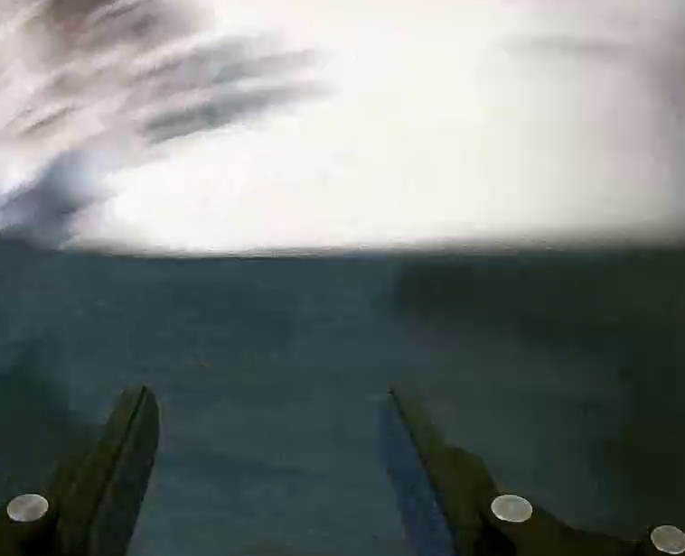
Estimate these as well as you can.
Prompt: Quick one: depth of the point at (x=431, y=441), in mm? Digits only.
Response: 92

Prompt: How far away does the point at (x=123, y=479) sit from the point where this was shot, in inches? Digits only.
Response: 3.3

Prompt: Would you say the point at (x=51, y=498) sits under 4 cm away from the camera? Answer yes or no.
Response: No

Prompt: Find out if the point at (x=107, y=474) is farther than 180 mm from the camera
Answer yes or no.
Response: No

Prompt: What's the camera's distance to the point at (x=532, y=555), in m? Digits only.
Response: 0.064

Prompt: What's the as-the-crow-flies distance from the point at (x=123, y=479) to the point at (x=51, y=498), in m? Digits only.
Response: 0.014

